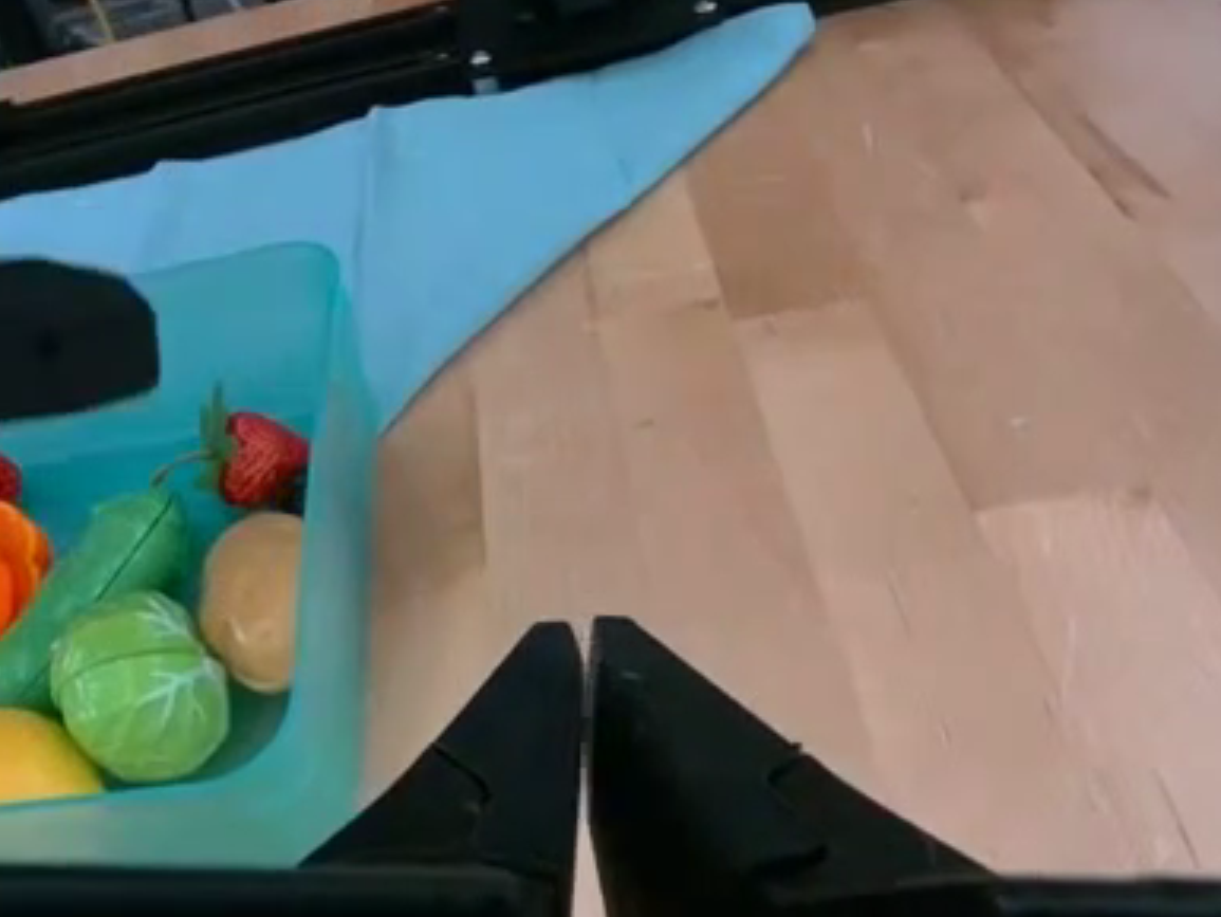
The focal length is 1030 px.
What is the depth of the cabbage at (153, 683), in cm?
24.8
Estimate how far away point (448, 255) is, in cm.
41.3
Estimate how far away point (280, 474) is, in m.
0.328
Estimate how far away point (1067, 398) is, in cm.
30.8
